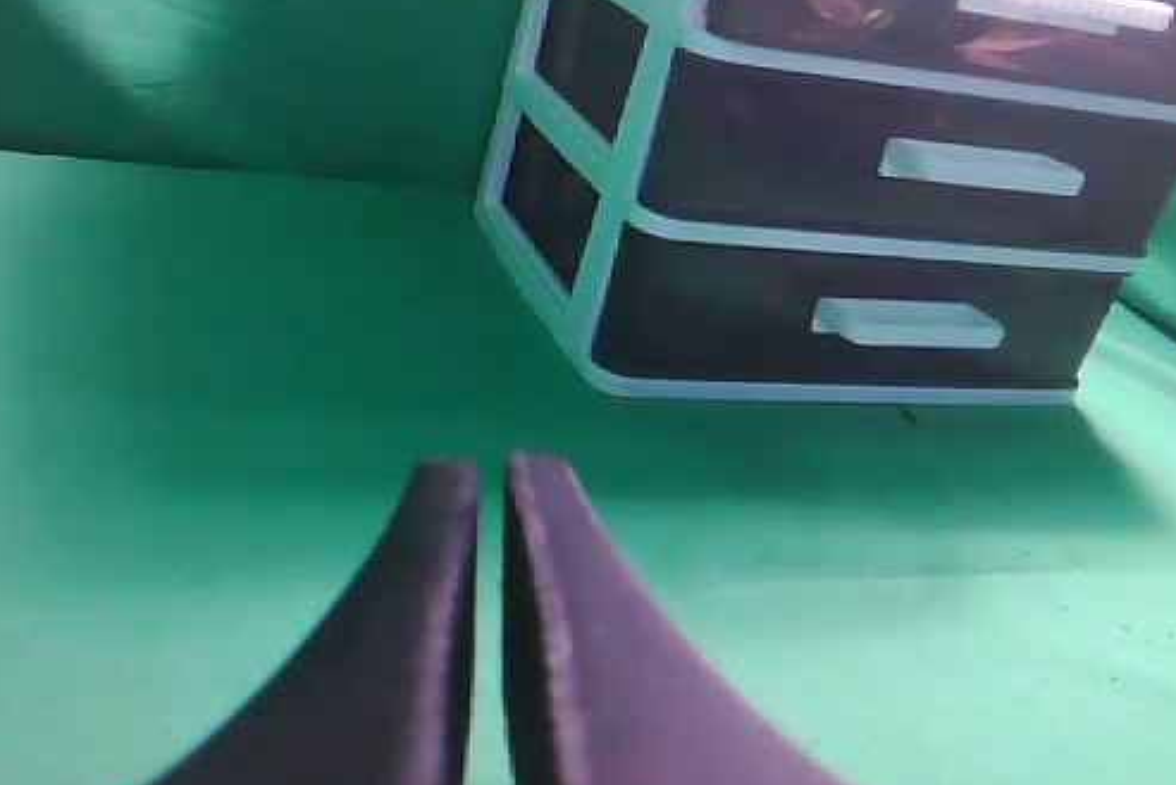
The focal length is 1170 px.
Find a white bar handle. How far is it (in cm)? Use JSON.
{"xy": [945, 163], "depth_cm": 59.1}
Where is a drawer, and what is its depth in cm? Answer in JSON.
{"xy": [754, 146], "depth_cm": 58.3}
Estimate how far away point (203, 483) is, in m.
0.48
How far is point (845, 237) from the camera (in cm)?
62.4
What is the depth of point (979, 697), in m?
0.47
